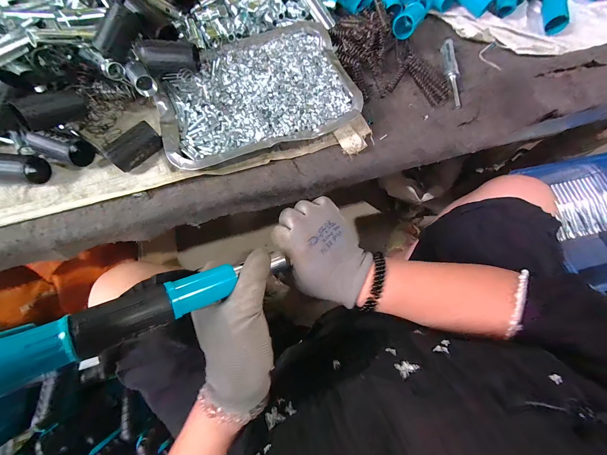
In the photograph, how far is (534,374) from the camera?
0.177 meters

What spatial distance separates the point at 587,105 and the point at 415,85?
22.6cm

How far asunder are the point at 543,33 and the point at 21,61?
0.765 metres

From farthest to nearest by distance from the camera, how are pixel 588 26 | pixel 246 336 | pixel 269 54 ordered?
pixel 588 26
pixel 269 54
pixel 246 336

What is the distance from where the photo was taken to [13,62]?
12.26 inches

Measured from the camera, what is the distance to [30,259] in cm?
32.0

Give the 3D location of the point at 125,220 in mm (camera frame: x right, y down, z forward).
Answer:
(-213, -10, 310)

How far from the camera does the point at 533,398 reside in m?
0.162

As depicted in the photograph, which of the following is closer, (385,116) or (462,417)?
(462,417)

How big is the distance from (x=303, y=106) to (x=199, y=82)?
0.147m

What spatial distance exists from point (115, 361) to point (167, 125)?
1.013 feet

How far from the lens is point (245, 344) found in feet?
0.749

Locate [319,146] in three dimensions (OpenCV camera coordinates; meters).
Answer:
(0.021, -0.107, 0.340)

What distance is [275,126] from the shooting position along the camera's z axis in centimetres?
32.6

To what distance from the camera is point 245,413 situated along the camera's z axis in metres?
0.222

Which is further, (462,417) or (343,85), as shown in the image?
(343,85)

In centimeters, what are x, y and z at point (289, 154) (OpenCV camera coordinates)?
(-1.8, -9.5, 33.5)

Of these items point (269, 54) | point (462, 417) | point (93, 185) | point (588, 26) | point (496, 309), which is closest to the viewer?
point (462, 417)

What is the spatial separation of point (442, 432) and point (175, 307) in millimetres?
211

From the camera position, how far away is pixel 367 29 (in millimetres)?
364

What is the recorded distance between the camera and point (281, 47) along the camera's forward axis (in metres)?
0.351

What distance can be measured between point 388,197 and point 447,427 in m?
0.828

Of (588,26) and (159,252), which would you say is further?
(159,252)
